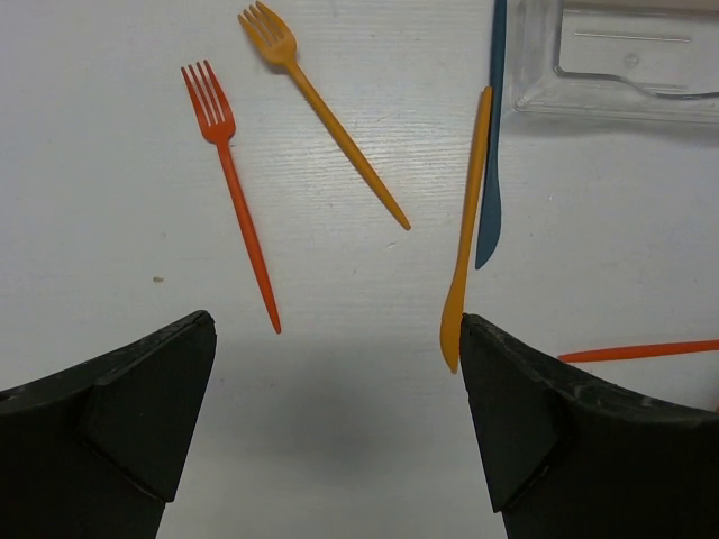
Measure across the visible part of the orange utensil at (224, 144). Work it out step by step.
Physical size: about 15.0 cm
Edges: (197, 63), (271, 286)
Size in the image = sqrt((271 - 197)^2 + (286 - 63)^2) = 235 px
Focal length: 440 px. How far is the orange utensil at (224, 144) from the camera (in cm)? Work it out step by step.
Depth = focal length * physical size / size in the image = 440 * 15.0 / 235 = 28.1 cm
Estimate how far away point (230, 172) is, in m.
0.286
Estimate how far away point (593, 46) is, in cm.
28.9
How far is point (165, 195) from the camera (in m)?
0.290
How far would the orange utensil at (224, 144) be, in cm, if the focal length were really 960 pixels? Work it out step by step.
Depth = focal length * physical size / size in the image = 960 * 15.0 / 235 = 61.3 cm
